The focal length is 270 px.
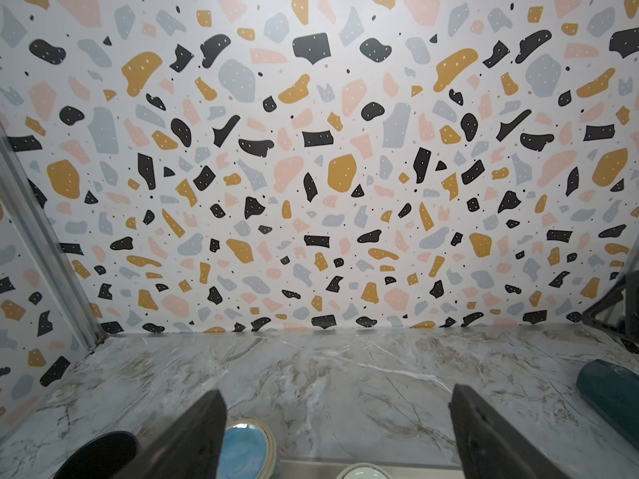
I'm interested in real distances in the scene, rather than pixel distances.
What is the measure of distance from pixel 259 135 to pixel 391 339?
46.1 cm

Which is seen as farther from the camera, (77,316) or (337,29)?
(77,316)

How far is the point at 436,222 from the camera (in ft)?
1.727

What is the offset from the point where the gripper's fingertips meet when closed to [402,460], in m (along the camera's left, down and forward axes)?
(-0.111, 0.239, 0.270)

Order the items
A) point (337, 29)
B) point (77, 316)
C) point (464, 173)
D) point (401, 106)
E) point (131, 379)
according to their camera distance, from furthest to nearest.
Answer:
1. point (77, 316)
2. point (131, 379)
3. point (464, 173)
4. point (401, 106)
5. point (337, 29)

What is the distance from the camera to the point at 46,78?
45.9cm

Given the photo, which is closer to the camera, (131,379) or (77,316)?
(131,379)

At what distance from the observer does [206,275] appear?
1.923 feet

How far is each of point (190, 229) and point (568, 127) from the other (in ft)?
2.353

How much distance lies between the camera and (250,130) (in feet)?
1.566

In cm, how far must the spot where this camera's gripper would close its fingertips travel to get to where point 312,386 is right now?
43.5

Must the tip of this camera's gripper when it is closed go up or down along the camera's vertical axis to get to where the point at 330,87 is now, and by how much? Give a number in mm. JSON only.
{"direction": "up", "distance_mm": 286}

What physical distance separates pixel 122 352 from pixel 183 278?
0.616ft

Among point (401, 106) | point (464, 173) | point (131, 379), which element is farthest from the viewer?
point (131, 379)

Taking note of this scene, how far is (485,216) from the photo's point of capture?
51.6cm

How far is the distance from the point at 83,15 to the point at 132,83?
90mm

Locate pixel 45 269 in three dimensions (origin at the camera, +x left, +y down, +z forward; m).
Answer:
(0.521, 0.055, 0.554)

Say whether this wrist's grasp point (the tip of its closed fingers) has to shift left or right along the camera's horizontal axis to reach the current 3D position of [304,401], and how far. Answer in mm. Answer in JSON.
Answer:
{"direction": "left", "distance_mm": 32}

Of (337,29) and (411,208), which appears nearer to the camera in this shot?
(337,29)

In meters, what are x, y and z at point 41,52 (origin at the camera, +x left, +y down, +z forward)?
(0.414, -0.262, 0.447)

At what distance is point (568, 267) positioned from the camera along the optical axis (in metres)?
0.543

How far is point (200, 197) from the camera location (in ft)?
1.717

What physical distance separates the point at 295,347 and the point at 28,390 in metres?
0.489

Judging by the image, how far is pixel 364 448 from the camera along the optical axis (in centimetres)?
38.0

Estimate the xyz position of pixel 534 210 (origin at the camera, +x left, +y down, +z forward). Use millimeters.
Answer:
(-428, -54, 505)

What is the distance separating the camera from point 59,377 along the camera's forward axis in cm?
57.9

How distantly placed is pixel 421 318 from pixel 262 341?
36.4 cm
